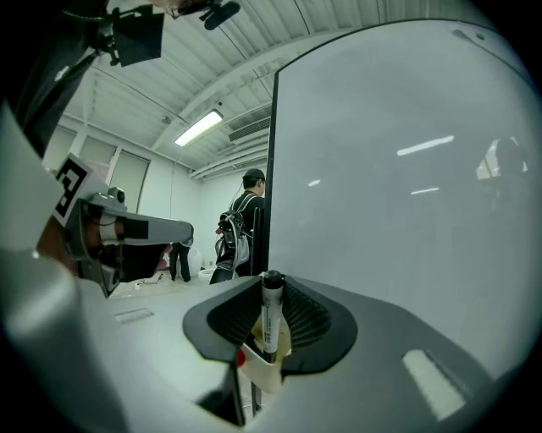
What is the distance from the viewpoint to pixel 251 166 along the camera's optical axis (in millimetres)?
2677

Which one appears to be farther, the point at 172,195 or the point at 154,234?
the point at 172,195

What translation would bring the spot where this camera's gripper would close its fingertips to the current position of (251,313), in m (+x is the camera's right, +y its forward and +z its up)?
(-0.009, -0.020, -0.026)

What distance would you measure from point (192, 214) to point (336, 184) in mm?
4085

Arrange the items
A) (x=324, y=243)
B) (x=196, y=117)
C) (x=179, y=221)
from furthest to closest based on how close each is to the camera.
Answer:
1. (x=196, y=117)
2. (x=324, y=243)
3. (x=179, y=221)

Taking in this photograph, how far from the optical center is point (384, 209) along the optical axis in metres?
0.131

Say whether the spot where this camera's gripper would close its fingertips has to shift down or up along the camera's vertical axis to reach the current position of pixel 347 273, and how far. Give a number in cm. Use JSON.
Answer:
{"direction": "down", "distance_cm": 2.8}

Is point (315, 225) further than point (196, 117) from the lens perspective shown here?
No

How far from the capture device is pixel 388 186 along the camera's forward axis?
0.130 m

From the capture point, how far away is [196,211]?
3.538 m

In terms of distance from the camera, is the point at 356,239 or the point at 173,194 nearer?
the point at 356,239

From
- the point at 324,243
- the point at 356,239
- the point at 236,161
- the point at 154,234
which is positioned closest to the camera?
the point at 154,234

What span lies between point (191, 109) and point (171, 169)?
228.3cm

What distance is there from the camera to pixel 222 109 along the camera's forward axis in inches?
61.38

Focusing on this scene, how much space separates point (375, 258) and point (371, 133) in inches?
7.05

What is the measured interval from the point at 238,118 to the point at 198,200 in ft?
8.999

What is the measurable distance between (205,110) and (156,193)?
2.503 m

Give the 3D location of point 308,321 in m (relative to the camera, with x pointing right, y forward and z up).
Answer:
(0.024, 0.067, -0.070)

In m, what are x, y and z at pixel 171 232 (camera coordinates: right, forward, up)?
(-0.109, 0.117, -0.020)

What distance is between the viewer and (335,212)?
0.575 feet

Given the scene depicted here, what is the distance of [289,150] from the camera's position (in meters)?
0.250

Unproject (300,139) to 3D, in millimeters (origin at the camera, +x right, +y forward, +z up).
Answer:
(56, 233, 152)

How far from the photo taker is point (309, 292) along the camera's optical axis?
0.253ft

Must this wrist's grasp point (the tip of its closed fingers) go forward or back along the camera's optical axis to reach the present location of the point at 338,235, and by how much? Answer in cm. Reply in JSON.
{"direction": "forward", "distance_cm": 6.2}

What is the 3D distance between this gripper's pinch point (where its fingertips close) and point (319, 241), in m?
0.113

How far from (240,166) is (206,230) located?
6.461 feet

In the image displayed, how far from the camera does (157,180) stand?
104.67 inches
